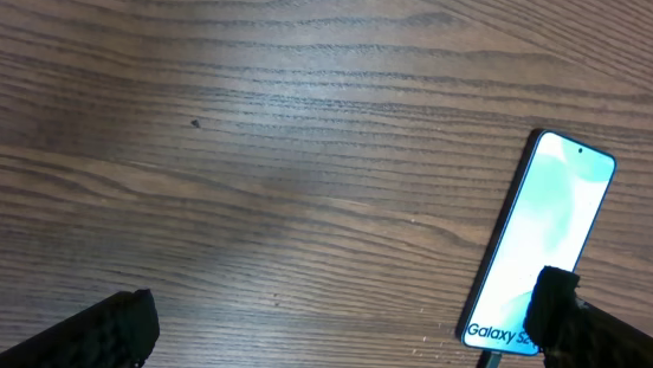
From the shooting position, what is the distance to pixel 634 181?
0.946 ft

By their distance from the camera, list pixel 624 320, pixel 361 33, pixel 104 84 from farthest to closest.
pixel 624 320 → pixel 361 33 → pixel 104 84

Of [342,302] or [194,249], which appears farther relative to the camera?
[342,302]

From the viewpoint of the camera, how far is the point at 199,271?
20.8 cm

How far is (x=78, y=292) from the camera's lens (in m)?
0.194

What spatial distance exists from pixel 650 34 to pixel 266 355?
33.5 centimetres

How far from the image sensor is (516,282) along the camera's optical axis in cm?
26.4

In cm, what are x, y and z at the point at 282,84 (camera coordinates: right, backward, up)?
(-2.3, -19.9, 5.2)

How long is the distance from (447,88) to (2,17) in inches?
8.62

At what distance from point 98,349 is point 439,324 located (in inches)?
9.10

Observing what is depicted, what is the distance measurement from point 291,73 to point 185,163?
0.234 feet

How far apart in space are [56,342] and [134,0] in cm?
15.7

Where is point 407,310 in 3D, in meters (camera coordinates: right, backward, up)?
(0.053, -0.253, -0.083)

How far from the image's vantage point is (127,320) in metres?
0.088

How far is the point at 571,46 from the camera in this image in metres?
0.246

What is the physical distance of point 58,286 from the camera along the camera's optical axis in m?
0.190

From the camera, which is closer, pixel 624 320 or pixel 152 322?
pixel 152 322

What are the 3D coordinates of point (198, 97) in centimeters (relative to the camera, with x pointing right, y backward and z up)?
(-6.3, -18.9, 4.3)

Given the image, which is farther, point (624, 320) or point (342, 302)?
point (624, 320)

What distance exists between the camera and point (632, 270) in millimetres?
310

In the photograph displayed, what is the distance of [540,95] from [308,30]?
0.518 feet

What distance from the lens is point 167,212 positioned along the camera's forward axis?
19.7cm

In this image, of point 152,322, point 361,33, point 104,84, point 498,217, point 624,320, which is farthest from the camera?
point 624,320
